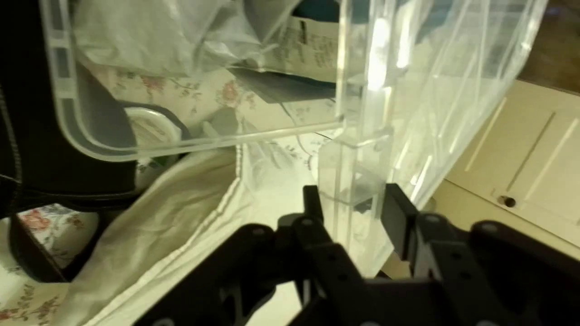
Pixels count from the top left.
Question: Tell me if the point at (339, 278) is nearer to the camera than 6.5 centimeters.
Options: No | Yes
Answer: No

Question: what depth is the point at (197, 117) at
Options: 25 centimeters | 36 centimeters | 75 centimeters | 52 centimeters
Answer: 52 centimeters

Question: Please identify which of the point at (156, 37) and the point at (151, 255) is nearest the camera.
Options: the point at (156, 37) | the point at (151, 255)
Answer: the point at (156, 37)

Question: Given the point at (37, 290) and the point at (450, 237), return the one farther from the camera.
Options: the point at (450, 237) | the point at (37, 290)
Answer: the point at (37, 290)

Question: I'm checking: the point at (48, 165) further than 20 centimeters from the camera?
Options: Yes | No
Answer: Yes

Question: distance from the point at (197, 117) to the point at (156, 37)?
Options: 60 centimeters | 28 centimeters
Answer: 28 centimeters

